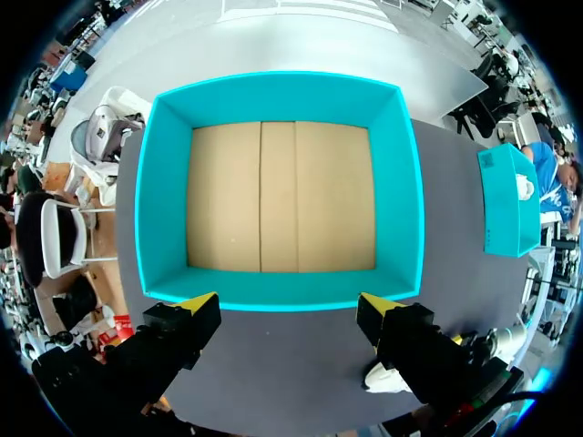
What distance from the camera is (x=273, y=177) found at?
1.089 ft

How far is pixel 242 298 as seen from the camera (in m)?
0.218

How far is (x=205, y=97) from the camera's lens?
232mm

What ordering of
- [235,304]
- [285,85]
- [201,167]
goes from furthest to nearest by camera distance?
[201,167] > [285,85] > [235,304]

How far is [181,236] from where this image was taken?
31.4 centimetres

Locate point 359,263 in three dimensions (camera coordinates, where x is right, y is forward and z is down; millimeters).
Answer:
(128, 334, 75)

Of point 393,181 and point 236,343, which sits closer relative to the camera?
point 393,181

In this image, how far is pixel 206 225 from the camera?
1.087 feet

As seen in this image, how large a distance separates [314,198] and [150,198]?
267 millimetres

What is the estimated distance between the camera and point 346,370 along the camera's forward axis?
1.119 feet

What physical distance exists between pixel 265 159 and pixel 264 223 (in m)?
0.114

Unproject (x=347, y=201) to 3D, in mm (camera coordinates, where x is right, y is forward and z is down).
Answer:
(103, 334, -38)

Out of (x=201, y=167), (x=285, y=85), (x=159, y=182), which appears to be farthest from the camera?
(x=201, y=167)

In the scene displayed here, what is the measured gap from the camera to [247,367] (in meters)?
0.338

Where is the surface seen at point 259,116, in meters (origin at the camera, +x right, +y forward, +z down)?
(-0.056, 0.309, -0.195)

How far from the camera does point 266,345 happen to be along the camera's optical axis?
1.110 ft

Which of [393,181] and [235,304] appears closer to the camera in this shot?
[235,304]

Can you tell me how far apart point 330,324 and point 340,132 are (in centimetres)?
37.6

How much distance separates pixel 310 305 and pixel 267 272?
0.141 metres

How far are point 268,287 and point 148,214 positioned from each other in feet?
0.662

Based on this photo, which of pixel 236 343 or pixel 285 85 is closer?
pixel 285 85

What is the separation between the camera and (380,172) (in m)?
0.306

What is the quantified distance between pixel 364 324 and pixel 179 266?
1.045 feet
